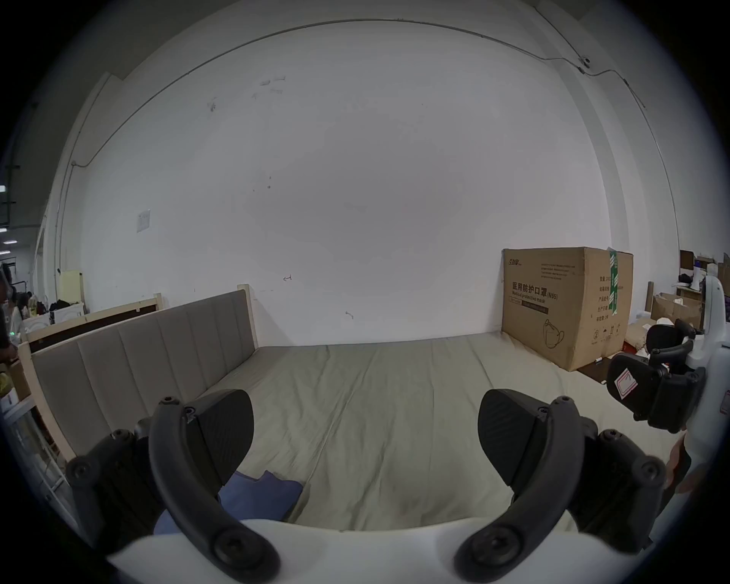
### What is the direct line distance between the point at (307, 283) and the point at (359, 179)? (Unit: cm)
64 centimeters

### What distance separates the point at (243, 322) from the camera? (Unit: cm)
104 centimeters

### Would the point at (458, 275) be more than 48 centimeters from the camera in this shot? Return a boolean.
True

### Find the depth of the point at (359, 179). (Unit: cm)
107 centimeters

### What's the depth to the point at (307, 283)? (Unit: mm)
1151 millimeters

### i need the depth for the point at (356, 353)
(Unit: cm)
103 centimeters

